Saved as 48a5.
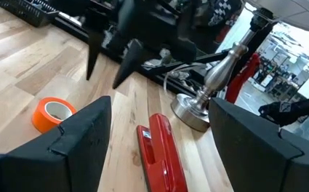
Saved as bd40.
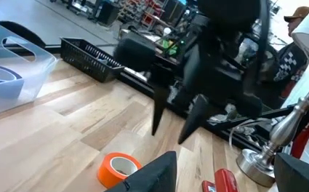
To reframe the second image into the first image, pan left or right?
Right
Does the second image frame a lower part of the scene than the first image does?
No
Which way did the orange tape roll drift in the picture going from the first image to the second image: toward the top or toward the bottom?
Toward the bottom
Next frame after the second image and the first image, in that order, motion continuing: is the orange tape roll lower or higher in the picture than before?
Higher
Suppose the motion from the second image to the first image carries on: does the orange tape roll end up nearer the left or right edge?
Left
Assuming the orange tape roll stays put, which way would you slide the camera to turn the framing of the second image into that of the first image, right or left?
Right
